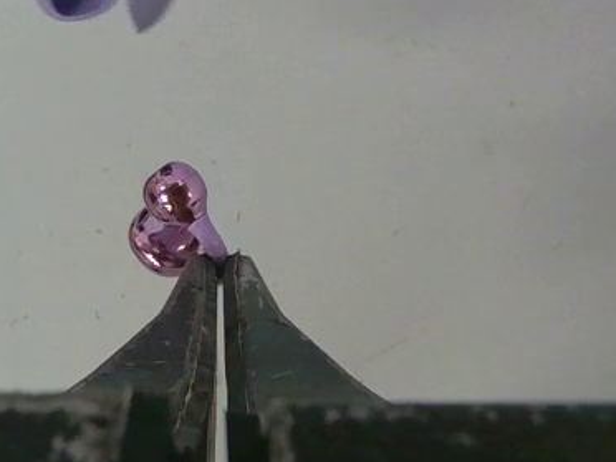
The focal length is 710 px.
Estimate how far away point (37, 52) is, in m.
0.411
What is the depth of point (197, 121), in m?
0.434
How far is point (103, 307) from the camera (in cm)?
41.4
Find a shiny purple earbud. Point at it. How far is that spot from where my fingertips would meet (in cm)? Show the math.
Where the fingertips would meet: at (222, 269), depth ≈ 14.9 cm
Shiny purple earbud: at (173, 226), depth ≈ 14.2 cm
Forward = object depth − fingertip depth = 14.2 − 14.9 = -0.7 cm
Right of the fingertips ≈ -1.0 cm
Down from the fingertips ≈ -0.9 cm
Distance = √(forward² + right² + down²) = √((-0.7)² + (-1.0)² + (-0.9)²) = 1.5 cm
